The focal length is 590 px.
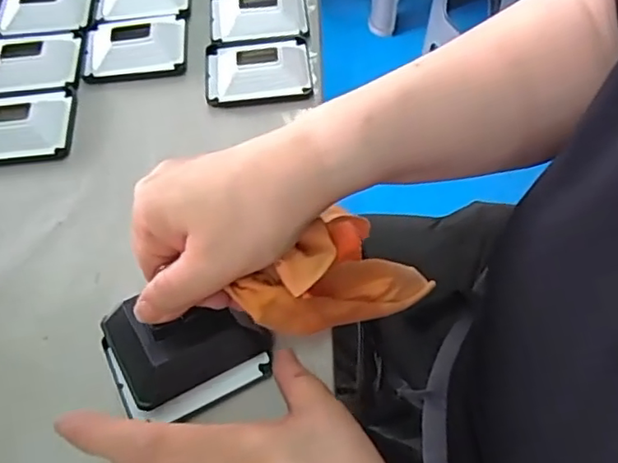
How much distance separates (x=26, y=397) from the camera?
1.074 feet

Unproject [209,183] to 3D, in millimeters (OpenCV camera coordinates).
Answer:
(-42, -20, 260)

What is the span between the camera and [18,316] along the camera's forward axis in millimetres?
354

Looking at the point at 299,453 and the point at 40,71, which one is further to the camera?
the point at 40,71

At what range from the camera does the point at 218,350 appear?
0.309 metres

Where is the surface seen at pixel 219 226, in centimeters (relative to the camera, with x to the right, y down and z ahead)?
(-3.8, -0.2, 25.4)

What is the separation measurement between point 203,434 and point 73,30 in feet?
1.260

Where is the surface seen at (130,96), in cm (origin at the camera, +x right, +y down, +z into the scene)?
(-13.6, -10.3, 47.1)

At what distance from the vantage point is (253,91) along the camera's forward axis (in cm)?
45.0

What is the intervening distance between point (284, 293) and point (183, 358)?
0.210ft

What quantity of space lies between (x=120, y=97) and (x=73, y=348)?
0.212m

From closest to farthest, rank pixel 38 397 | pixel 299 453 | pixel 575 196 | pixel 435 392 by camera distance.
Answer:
pixel 575 196
pixel 299 453
pixel 38 397
pixel 435 392

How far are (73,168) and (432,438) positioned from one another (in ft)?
1.023

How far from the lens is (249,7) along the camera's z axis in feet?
1.613

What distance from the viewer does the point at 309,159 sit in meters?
0.259

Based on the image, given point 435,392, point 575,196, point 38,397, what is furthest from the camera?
point 435,392

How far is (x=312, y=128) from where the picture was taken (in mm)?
267

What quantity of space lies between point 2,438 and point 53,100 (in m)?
0.247

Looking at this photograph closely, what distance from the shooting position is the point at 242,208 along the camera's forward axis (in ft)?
0.831

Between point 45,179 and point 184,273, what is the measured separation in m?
0.204

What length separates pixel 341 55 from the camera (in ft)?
5.417

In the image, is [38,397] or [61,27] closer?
[38,397]

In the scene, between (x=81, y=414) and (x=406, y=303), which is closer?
(x=81, y=414)
